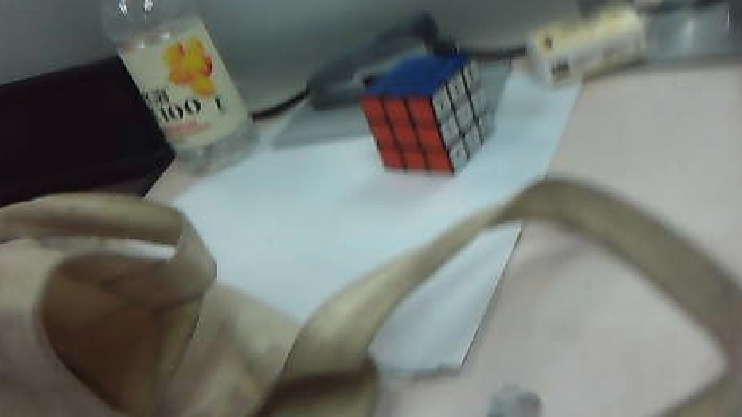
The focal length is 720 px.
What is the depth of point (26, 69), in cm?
66.2
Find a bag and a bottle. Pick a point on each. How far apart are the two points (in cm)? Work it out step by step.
Bag: at (113, 381), depth ≈ 30.9 cm
Bottle: at (152, 21), depth ≈ 52.0 cm
Offset in the image plane ≈ 20.3 cm
Depth offset = 52.0 - 30.9 = 21.1 cm
Total distance = √(offset in the image plane² + depth offset²) = √(20.3² + 21.1²) = 29.3 cm
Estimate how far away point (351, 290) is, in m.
0.30
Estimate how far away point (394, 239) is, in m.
0.41
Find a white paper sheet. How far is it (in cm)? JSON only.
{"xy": [296, 222], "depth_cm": 46.4}
